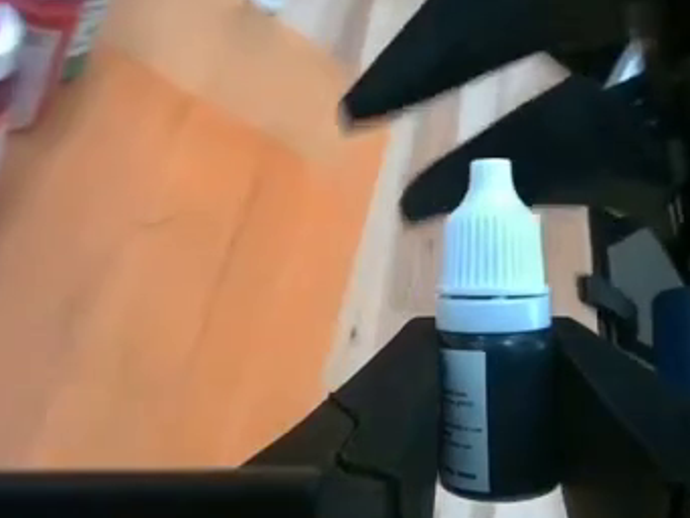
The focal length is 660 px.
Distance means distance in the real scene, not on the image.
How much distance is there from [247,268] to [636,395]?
0.923ft

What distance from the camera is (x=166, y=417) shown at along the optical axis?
28.7cm

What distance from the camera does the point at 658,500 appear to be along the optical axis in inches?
2.34

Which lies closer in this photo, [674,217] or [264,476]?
[264,476]

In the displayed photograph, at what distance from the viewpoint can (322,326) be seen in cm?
34.9

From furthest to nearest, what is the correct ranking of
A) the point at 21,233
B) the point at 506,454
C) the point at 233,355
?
1. the point at 233,355
2. the point at 21,233
3. the point at 506,454

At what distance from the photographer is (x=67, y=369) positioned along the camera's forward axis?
277 millimetres

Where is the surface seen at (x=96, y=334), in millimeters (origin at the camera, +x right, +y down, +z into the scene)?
(-101, 31, 289)

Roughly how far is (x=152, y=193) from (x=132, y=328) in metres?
0.071

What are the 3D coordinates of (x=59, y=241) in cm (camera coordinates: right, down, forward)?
(-12.0, -0.8, 29.9)

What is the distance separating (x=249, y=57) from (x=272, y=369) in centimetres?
15.8

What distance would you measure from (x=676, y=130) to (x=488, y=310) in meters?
0.120

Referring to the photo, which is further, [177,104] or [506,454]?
[177,104]

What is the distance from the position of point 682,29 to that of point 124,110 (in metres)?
0.278

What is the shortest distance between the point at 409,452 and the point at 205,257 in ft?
0.890

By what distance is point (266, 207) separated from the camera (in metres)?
0.365

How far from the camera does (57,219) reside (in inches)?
11.93

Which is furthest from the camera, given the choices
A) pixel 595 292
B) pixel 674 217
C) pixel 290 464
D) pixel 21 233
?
pixel 595 292

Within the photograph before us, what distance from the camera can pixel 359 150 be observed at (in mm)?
396

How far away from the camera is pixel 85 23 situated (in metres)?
0.299

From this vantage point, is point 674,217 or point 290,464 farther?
point 674,217

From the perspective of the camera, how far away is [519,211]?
0.095 metres

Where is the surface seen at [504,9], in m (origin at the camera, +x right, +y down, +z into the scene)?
(0.037, -0.059, 0.148)
